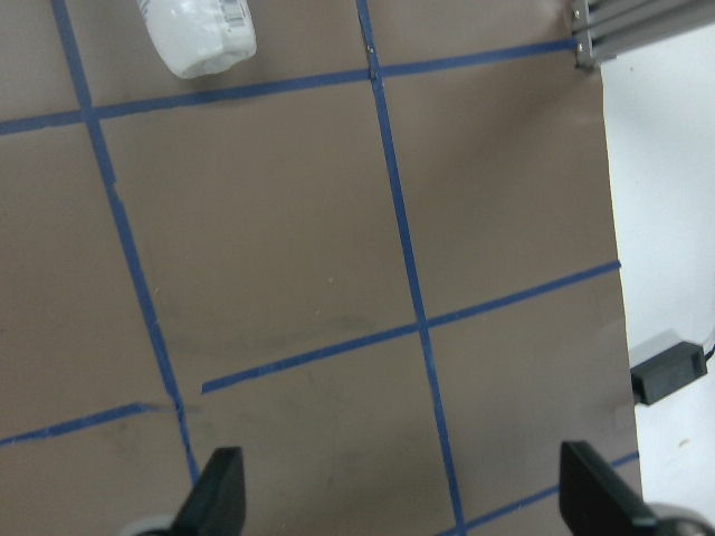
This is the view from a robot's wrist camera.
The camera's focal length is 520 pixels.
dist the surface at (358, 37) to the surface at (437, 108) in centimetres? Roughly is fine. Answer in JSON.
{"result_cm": 10}
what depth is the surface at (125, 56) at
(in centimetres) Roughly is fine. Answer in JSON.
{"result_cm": 40}
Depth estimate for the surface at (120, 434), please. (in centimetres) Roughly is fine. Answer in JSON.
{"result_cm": 44}
